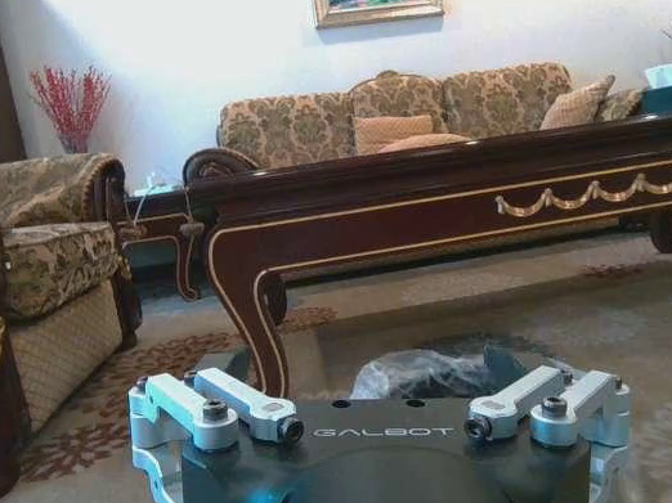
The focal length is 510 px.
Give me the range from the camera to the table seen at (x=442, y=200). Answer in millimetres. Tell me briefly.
The table seen at (x=442, y=200) sits 1057 mm from the camera.

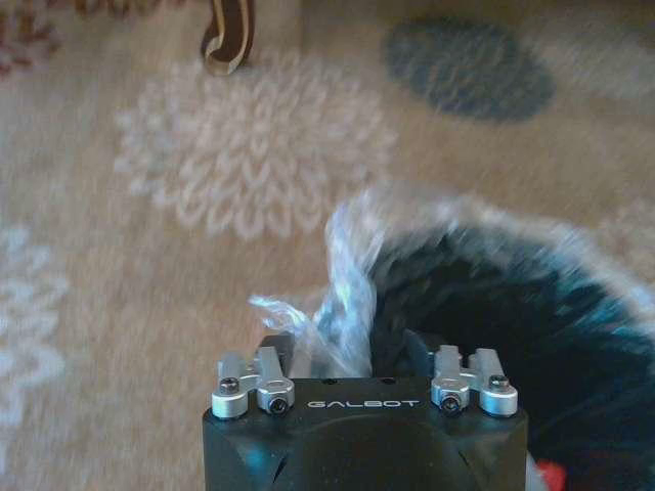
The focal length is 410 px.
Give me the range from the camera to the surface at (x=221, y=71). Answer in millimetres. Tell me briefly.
The surface at (x=221, y=71) sits 736 mm from the camera.

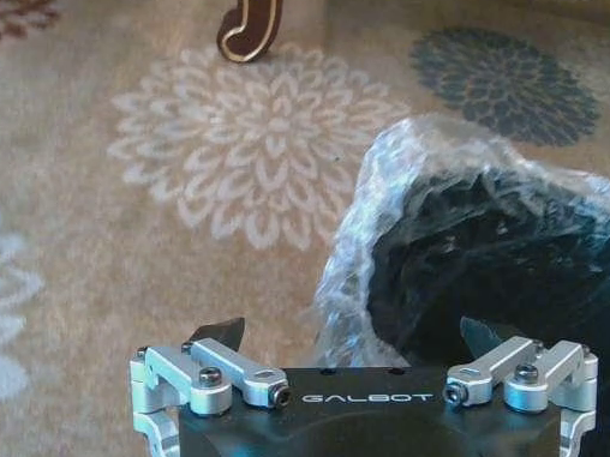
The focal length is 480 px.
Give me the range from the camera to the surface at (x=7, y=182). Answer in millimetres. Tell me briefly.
The surface at (x=7, y=182) sits 556 mm from the camera.

